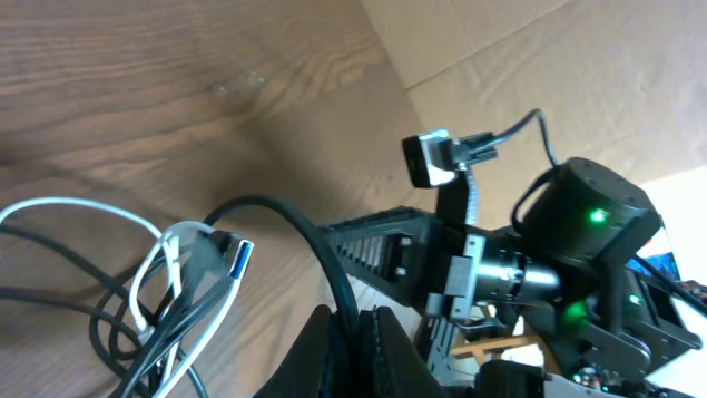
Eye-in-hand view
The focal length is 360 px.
Input: Tell me how far into the scene point [512, 371] sits, measured from the camera. Measure in centimeters. Reply in plain English.
Output: Looks like 39.1 cm.
Input: Of point [199, 16] and point [655, 168], which has the smaller depth? Reply in plain English.
Output: Point [199, 16], it seems.
Input: Looking at this photo, what's the depth of point [666, 105]? Measure in centimeters. Reply in plain English.
Output: I'd say 68.3 cm.
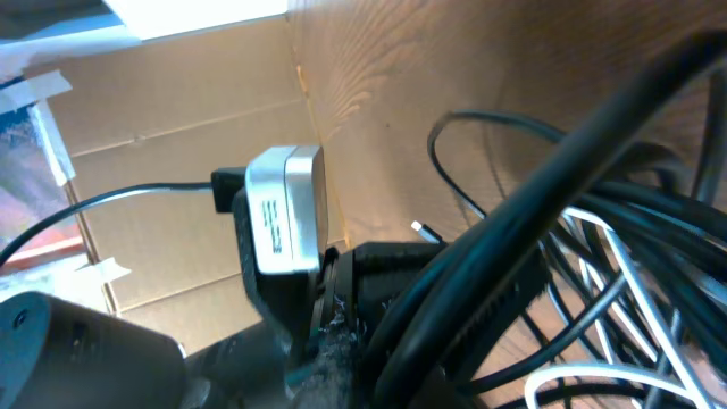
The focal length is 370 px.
Input: Tell me how far into the scene point [225, 141] sits, measured from the camera. Measure in centimeters. Reply in plain English.
Output: Looks like 88.9 cm.
Input: Of point [26, 65] and point [301, 331], which has the smaller depth? Reply in plain English.
Output: Point [301, 331], it seems.
Input: Looking at this photo, what's the depth of point [93, 295]? Measure in centimeters. Reply in plain English.
Output: I'd say 83.4 cm.
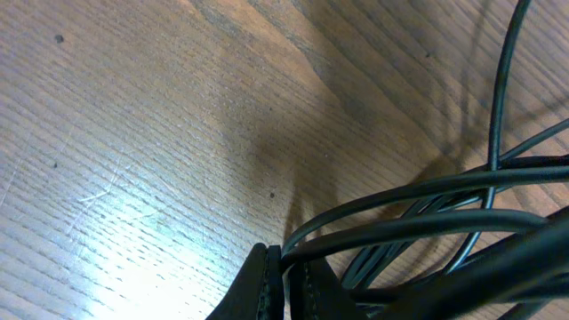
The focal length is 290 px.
Input: Tell me how far into the scene point [414, 204] sits, measured from the camera. Measure in centimeters. Reply in plain English.
Output: Looks like 16.0 cm.
Input: Looking at this photo, what's the depth of point [180, 254]? Measure in centimeters. Reply in plain English.
Output: I'd say 14.6 cm.
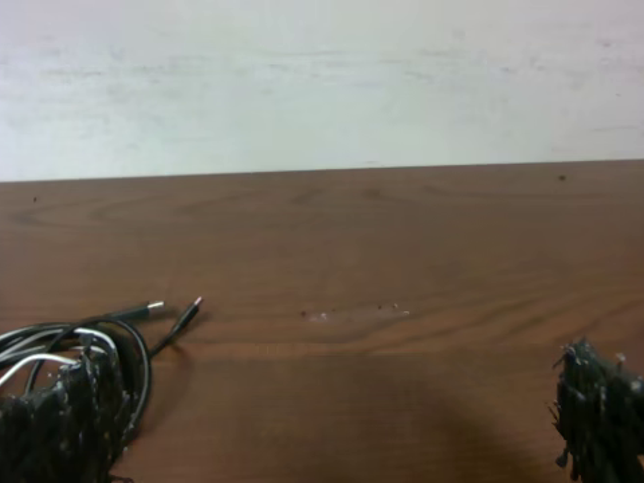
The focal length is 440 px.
Input: Tell me how far into the scene point [124, 350] sits, measured from the camera. Measure in centimeters. Reply in plain English.
Output: Looks like 31.8 cm.
Input: Looking at this photo, what's the depth of point [377, 403]? Measure in centimeters. Reply in plain English.
Output: I'd say 27.7 cm.
